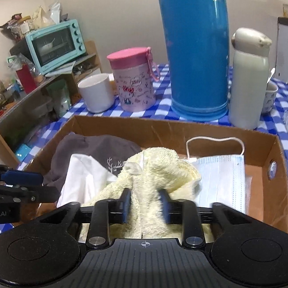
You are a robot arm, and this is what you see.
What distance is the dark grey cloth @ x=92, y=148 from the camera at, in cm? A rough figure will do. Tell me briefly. I'd estimate 23 cm.
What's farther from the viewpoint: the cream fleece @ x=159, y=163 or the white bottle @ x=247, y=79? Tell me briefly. The white bottle is more distant.
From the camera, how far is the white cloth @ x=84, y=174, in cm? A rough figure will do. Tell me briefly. That's 17 cm.
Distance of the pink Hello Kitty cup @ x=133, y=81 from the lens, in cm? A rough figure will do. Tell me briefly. About 33 cm.
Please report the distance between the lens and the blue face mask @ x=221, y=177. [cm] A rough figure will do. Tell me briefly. Estimated at 18 cm.
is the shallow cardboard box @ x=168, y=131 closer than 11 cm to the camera No
